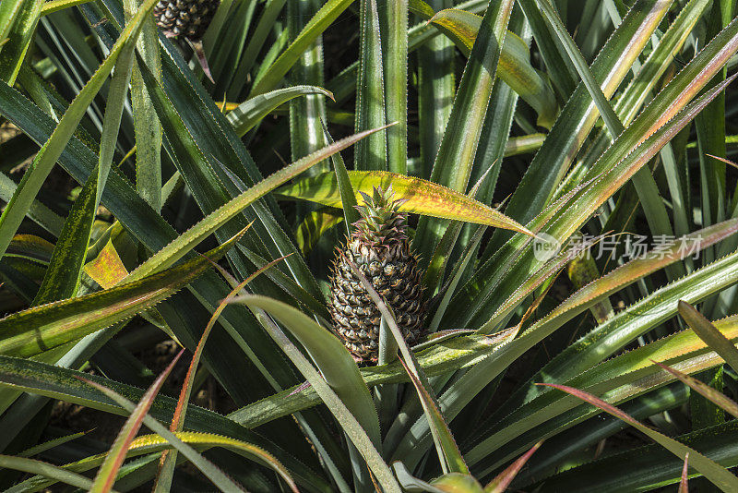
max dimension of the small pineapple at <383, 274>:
207 millimetres.
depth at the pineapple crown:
993 millimetres.
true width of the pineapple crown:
68 millimetres.
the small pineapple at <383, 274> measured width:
102 millimetres.
